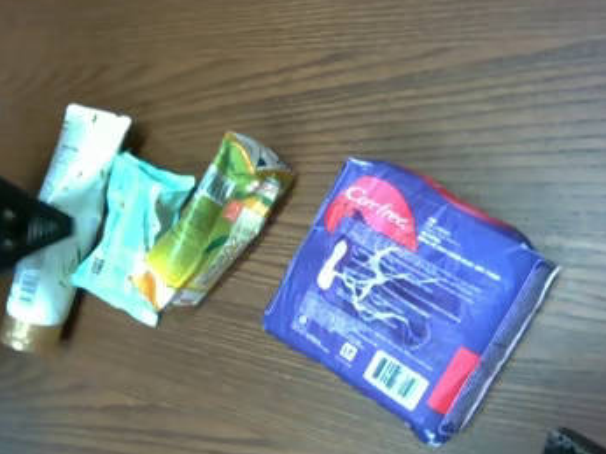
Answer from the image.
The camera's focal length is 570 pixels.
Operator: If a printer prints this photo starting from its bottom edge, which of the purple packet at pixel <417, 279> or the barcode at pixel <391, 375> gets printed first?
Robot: the barcode
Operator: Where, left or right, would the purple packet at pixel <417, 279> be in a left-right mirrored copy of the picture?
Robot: left
